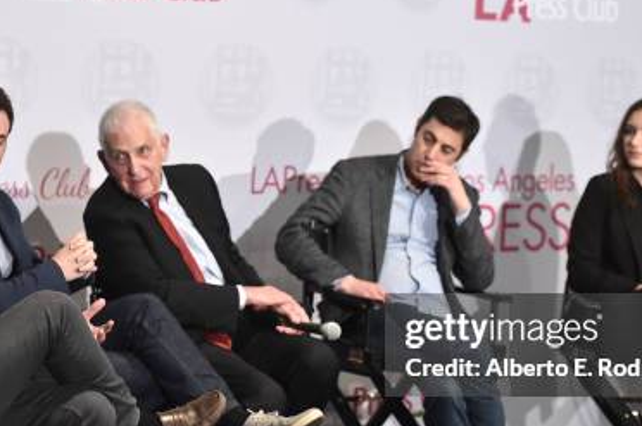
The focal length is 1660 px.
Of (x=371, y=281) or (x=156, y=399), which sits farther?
(x=371, y=281)

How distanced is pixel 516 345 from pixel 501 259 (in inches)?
14.3

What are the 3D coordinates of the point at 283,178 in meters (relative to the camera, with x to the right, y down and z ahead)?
(-0.13, -0.12, 5.93)

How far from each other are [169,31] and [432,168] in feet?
3.38

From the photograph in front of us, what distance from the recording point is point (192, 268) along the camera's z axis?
5.02 meters

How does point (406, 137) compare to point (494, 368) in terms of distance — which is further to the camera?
point (406, 137)

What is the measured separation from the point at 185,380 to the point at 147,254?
58cm

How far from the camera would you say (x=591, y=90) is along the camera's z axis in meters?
6.61

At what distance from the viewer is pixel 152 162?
4.94 metres

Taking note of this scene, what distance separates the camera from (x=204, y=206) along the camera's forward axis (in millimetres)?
5182

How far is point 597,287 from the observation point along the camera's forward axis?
5595 millimetres

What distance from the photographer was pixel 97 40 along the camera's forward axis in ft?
18.0

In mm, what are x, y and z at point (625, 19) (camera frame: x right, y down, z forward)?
(1223, -776, 6684)

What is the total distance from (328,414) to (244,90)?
49.5 inches

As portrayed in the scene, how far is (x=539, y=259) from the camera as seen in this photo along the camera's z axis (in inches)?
257

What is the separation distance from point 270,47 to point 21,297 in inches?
70.9

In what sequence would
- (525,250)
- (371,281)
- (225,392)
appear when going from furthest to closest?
(525,250) → (371,281) → (225,392)

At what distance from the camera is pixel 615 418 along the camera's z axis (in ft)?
17.6

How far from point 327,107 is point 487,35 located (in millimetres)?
768

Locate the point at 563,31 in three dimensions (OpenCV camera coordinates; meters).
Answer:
(0.95, -0.71, 6.53)

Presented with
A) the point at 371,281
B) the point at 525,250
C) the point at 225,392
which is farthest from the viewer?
the point at 525,250

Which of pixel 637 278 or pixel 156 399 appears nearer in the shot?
pixel 156 399

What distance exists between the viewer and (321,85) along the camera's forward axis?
5.99 metres
